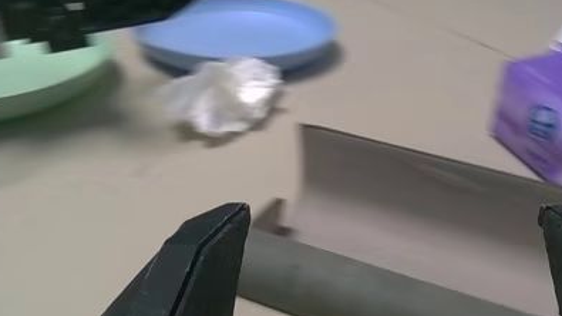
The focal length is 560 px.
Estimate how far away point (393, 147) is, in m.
0.288
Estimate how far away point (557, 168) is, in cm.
34.9
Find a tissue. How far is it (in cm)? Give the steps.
Position in the image: (232, 94)
Edges: (165, 104), (279, 92)
Apparent span = √((279 - 165)² + (104 - 92)²) = 115 px
Actual span ≈ 8.6 cm
Distance = focal length × actual span / apparent span = 560 × 8.6 / 115 = 41.9 cm
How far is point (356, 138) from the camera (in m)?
0.294
